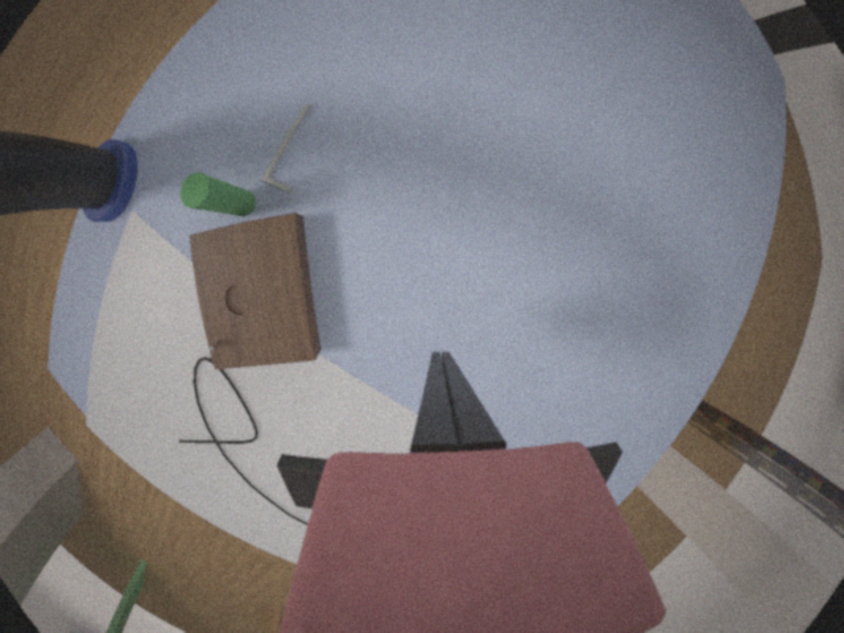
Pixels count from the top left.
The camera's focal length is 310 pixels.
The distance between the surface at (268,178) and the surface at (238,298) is 4 inches.
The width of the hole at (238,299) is 1 inch.
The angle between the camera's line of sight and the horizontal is 74°.
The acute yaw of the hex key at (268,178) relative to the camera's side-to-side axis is 62°.
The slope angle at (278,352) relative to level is 0°.
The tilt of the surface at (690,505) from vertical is 0°.
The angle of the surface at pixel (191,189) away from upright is 90°.
